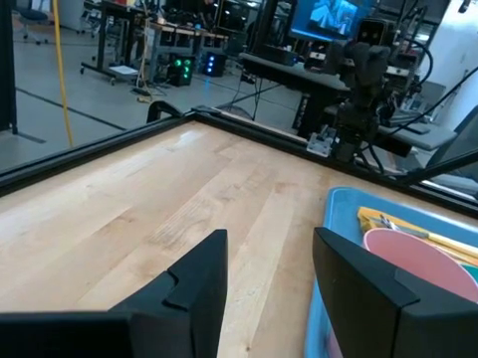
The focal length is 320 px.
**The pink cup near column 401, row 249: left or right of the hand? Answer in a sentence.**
To center on the pink cup near column 401, row 249, the arm must translate right.

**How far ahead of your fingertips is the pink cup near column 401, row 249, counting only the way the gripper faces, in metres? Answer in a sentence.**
The axial distance from the jaws to the pink cup near column 401, row 249 is 0.143 m.

